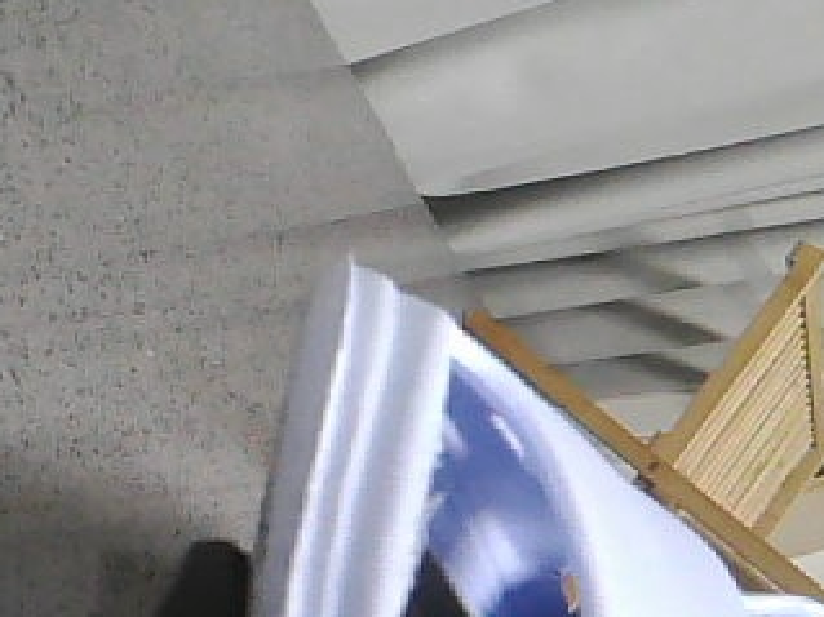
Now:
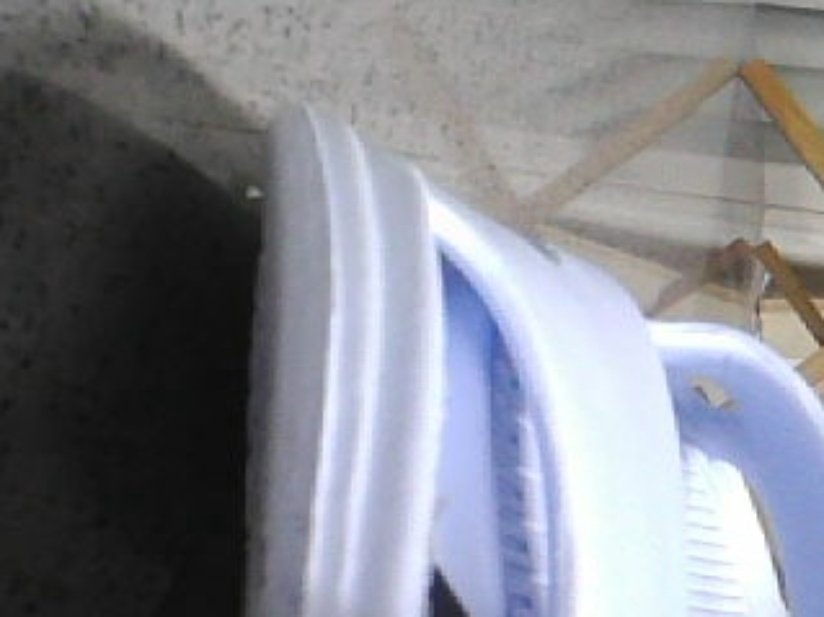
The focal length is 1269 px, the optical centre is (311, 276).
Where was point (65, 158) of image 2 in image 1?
out of view
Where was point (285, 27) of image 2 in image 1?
out of view
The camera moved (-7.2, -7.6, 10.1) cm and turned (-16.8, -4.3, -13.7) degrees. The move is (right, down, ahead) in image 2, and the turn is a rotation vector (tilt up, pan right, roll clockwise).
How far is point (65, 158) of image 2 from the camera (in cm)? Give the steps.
Same point in image 1: out of view, so can't triangulate
Depth ~ 15.6 cm
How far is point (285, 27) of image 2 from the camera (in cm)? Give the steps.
Same point in image 1: out of view, so can't triangulate
Depth ~ 20.7 cm
